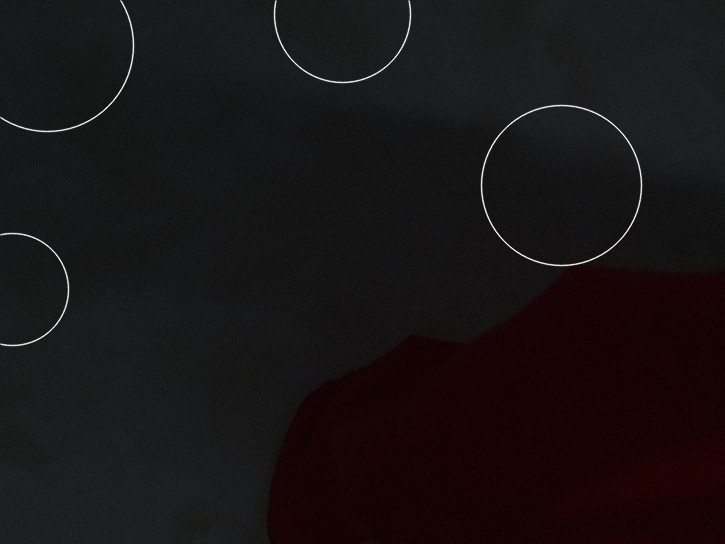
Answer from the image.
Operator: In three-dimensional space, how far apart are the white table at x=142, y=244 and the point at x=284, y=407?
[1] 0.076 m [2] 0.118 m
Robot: [1]
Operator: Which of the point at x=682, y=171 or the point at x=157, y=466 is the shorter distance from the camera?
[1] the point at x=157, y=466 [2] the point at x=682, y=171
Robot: [1]
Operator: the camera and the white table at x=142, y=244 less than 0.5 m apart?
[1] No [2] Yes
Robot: [2]
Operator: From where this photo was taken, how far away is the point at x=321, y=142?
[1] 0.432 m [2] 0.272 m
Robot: [2]
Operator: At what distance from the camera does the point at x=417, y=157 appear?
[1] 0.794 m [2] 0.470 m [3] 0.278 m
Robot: [3]
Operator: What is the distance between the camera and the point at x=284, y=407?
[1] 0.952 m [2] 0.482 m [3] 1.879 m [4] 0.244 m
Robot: [4]
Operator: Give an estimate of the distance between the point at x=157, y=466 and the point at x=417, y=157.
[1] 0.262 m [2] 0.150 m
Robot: [2]
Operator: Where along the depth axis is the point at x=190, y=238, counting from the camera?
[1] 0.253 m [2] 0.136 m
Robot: [1]
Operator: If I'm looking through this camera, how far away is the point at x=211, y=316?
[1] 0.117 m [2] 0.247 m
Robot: [2]
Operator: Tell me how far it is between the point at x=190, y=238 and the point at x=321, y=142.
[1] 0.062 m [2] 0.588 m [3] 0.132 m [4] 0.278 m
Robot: [1]
